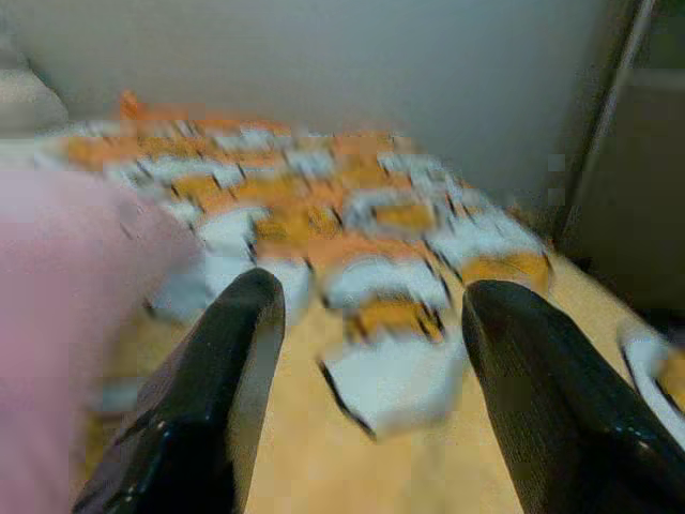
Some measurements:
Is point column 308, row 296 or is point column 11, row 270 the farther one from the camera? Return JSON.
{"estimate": "point column 308, row 296"}
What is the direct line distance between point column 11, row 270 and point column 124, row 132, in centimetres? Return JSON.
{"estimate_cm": 92}
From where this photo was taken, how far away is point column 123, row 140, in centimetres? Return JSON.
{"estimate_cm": 94}
